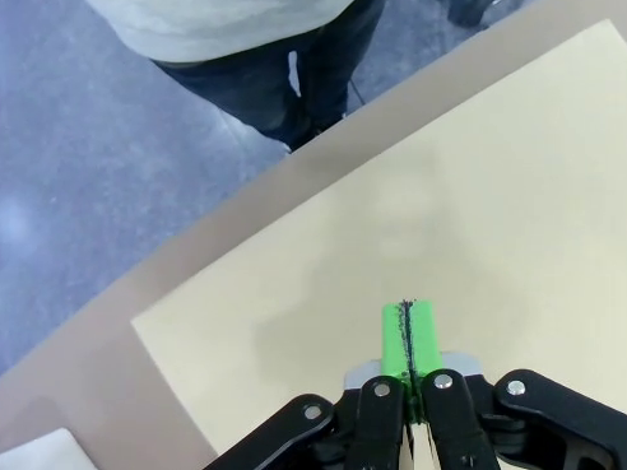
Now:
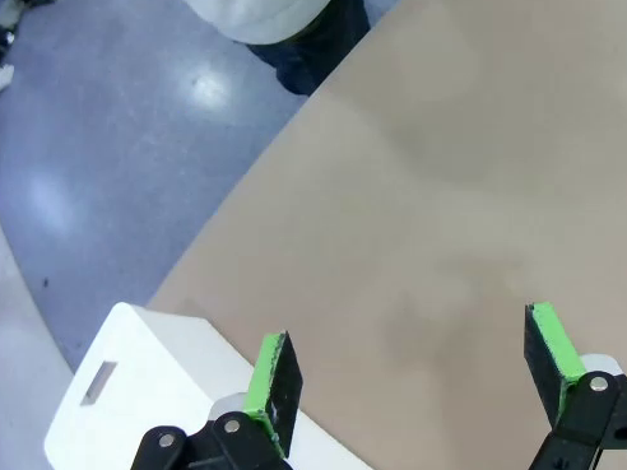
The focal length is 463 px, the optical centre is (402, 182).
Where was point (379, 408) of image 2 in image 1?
out of view
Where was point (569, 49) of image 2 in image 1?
hidden
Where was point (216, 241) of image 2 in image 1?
[84, 339]
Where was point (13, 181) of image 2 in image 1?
out of view
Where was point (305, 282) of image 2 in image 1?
[196, 437]
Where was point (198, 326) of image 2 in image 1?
[58, 452]
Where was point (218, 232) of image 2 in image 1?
[88, 330]
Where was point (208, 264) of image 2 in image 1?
[72, 364]
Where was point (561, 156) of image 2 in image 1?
hidden
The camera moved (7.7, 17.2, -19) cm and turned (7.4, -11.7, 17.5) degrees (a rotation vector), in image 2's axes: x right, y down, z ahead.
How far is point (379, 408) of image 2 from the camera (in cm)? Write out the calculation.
Same point in image 1: out of view, so can't triangulate
Depth ~ 44.5 cm
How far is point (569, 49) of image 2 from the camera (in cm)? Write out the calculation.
Same point in image 1: hidden, so can't triangulate
Depth ~ 50.8 cm
